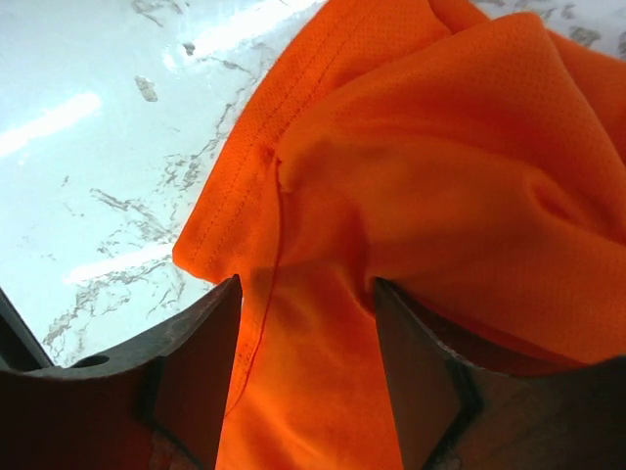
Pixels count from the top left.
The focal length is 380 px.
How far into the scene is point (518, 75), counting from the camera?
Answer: Around 8.9 cm
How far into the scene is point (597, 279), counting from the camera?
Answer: Around 10.3 cm
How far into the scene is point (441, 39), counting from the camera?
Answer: Around 10.4 cm
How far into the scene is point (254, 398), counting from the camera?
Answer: Around 18.0 cm
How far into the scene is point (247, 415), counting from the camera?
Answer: Around 18.7 cm
